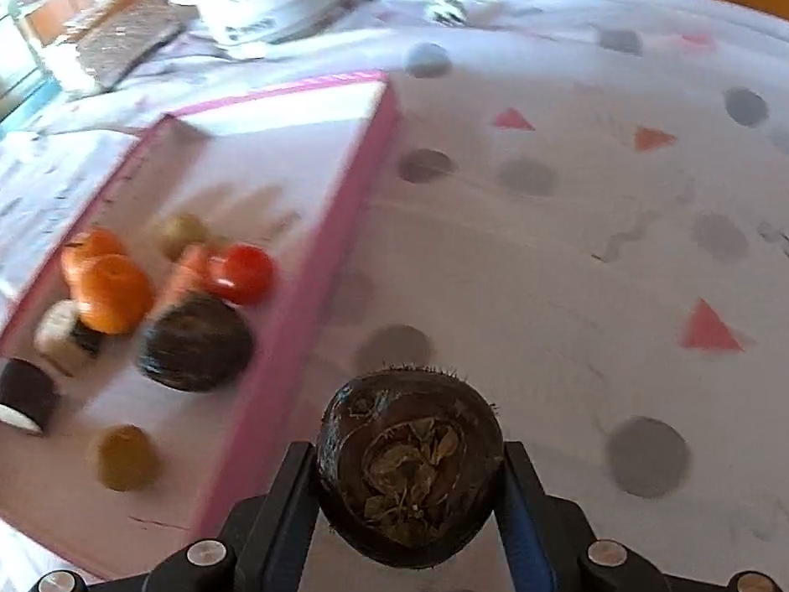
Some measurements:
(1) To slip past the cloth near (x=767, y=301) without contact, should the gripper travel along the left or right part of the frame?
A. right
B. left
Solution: B. left
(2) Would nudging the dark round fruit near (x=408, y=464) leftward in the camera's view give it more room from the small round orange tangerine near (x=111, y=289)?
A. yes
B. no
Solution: B. no
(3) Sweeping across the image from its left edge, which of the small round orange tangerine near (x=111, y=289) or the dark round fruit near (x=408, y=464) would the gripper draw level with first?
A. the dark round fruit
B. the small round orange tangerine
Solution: B. the small round orange tangerine
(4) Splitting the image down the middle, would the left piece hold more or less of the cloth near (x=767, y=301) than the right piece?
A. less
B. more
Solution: A. less
